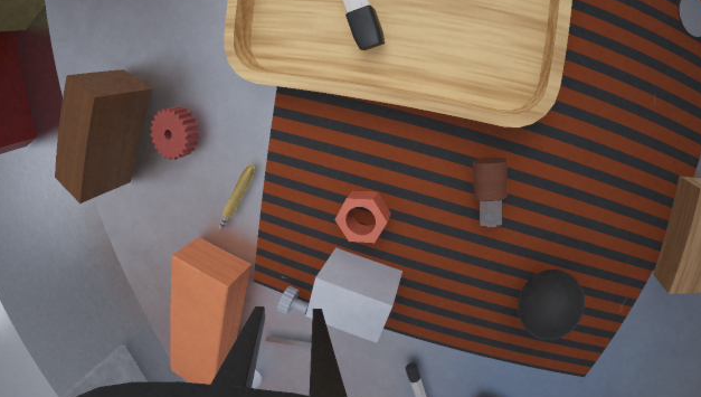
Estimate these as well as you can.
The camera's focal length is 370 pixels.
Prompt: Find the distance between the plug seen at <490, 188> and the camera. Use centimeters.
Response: ~17.6cm.

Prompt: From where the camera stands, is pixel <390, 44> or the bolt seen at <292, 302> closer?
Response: Pixel <390, 44>.

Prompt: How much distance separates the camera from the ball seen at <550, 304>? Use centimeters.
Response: ~16.3cm.

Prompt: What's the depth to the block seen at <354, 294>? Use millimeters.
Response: ~189mm.

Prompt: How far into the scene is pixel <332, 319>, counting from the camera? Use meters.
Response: ~0.199m.

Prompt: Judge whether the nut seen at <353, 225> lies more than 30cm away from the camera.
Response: No.

